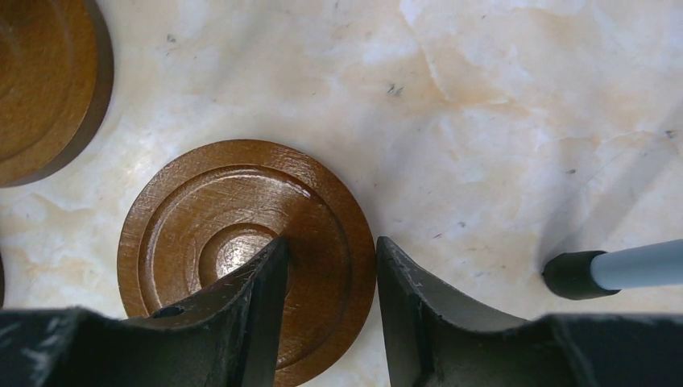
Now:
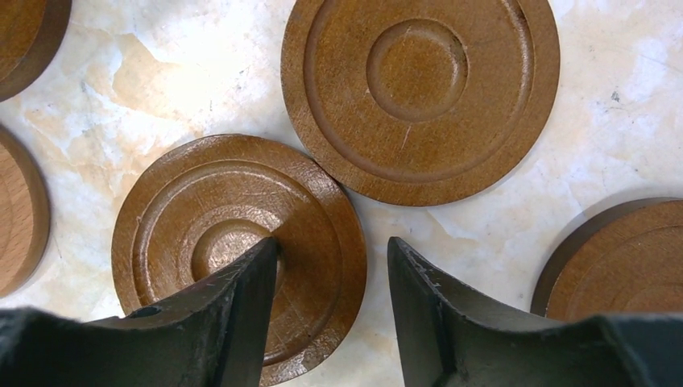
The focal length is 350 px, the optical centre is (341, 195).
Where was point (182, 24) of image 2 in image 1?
out of view
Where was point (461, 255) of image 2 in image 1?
[81, 226]
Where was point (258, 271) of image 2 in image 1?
on the gripper
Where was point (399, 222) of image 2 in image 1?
[12, 211]
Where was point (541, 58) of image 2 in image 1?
[63, 22]
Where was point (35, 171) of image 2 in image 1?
out of view
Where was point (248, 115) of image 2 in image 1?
out of view
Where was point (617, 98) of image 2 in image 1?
[172, 39]
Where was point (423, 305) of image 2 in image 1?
on the gripper
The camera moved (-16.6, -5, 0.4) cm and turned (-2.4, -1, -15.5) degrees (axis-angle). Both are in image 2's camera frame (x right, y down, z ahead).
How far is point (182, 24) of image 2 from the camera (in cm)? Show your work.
In image 1: out of view, so can't triangulate
Depth: about 14.8 cm
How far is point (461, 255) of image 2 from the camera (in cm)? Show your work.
In image 1: (81, 226)
Lens distortion: small
With the camera's turn undone = (81, 226) rotated by (2.4, 1, 15.5) degrees = (93, 142)
Shift in x = 93 - 461 = -368 px
Pixels from centre = 93 - 341 = -248 px
Depth = (focal length * move right - pixels from centre * move ahead) / shift = (350 * (-16.6) - (-248) * 0.4) / (-368) = (-5810 - (-99.2)) / (-368) = -5710.8 / (-368) = 15.5 cm
